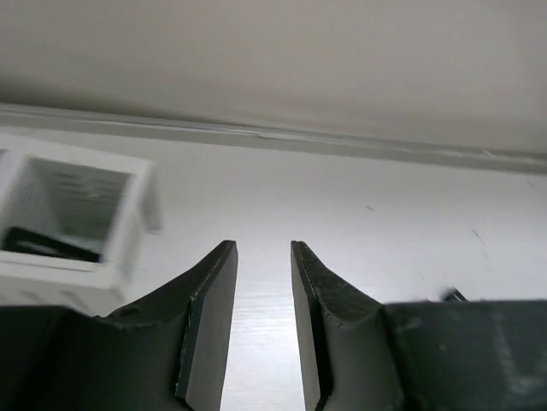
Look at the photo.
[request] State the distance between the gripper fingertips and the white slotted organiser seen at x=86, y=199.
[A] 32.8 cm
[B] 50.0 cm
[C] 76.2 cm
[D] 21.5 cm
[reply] [D] 21.5 cm
